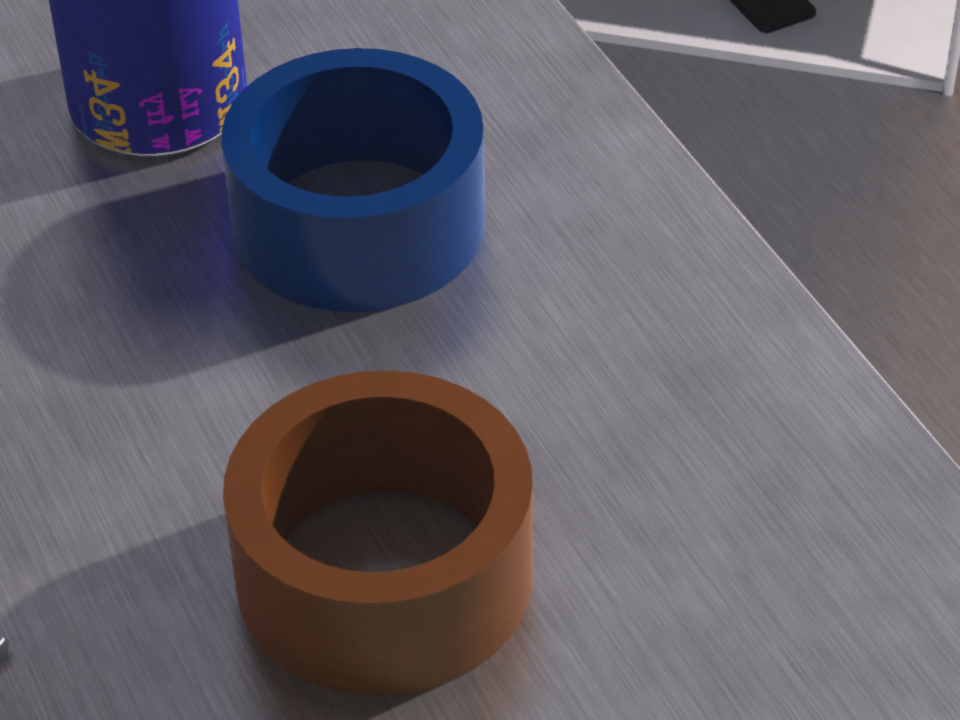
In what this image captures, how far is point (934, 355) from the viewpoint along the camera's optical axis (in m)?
2.150

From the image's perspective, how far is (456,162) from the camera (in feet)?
2.882

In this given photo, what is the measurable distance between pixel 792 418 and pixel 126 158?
11.62 inches

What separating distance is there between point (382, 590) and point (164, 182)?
271mm

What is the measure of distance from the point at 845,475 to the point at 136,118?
12.46 inches

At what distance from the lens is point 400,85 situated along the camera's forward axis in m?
0.920

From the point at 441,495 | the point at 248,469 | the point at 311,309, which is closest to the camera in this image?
the point at 248,469

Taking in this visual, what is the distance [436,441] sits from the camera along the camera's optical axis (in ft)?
2.637

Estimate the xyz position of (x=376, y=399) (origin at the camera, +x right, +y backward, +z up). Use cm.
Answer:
(-3.5, -79.6, -1.3)

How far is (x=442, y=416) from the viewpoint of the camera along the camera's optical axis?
79.3cm

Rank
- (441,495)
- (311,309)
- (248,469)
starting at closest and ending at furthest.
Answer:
(248,469), (441,495), (311,309)

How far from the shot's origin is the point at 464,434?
2.591 feet

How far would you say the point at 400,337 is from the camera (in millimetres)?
882

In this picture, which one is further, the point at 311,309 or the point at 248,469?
the point at 311,309

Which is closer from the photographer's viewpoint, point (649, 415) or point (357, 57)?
point (649, 415)

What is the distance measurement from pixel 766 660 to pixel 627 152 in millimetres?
258

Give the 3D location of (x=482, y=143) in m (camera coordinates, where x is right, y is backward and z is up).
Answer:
(0.001, -0.891, 0.082)

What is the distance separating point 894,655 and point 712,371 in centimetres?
14.0

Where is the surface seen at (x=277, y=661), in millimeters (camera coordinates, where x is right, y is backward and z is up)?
(-67, -776, -99)

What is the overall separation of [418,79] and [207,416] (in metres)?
0.160

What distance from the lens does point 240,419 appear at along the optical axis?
0.854 m

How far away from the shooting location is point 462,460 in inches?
31.53
